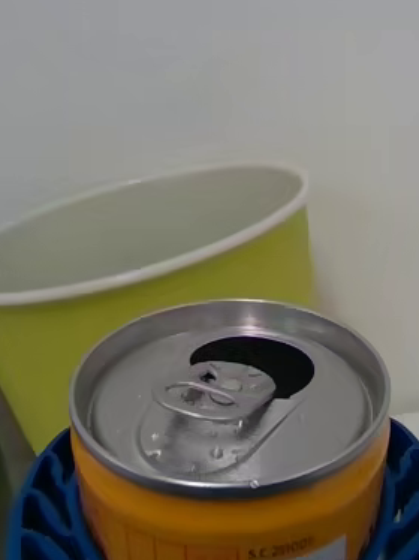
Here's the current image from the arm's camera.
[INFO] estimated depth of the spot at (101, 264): 409 mm
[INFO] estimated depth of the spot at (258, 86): 384 mm
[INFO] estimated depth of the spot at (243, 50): 375 mm
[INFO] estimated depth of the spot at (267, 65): 377 mm
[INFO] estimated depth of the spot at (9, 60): 398 mm
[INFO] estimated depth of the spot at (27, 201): 444 mm
